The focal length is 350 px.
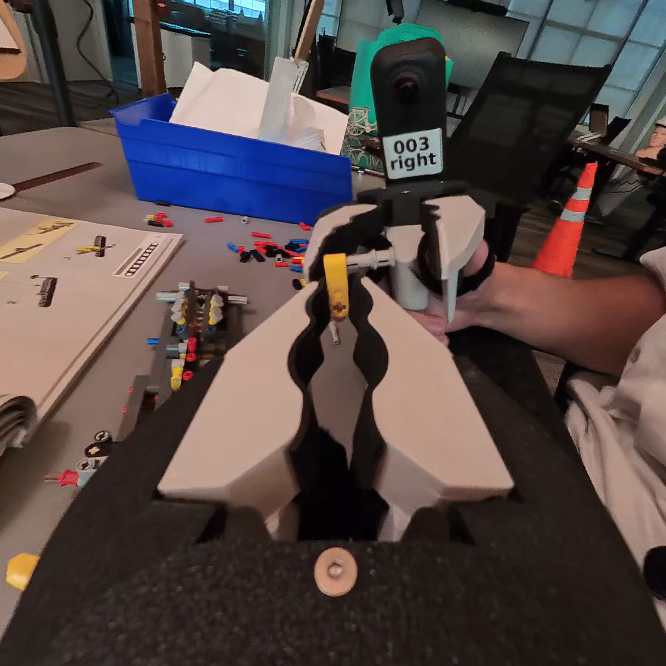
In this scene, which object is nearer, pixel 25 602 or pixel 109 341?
pixel 25 602

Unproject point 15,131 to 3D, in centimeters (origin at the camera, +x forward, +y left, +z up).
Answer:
(261.6, 232.0, 147.4)

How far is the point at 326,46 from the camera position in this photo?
3.892 metres

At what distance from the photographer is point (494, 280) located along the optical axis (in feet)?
0.971

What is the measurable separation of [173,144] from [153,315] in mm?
245

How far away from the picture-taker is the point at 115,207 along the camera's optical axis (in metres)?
0.443

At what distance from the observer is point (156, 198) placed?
18.52 inches

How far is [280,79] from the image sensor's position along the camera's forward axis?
37.2cm

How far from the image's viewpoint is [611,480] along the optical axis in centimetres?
24.2

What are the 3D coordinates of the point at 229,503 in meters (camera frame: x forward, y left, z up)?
(0.064, 0.018, -0.030)

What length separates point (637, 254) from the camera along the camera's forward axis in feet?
9.514

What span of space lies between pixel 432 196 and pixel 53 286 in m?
0.312

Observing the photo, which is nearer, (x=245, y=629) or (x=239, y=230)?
(x=245, y=629)

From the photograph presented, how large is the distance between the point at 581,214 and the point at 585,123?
3.734 meters

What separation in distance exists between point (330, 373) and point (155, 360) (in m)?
0.127

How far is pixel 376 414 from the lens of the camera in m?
0.079
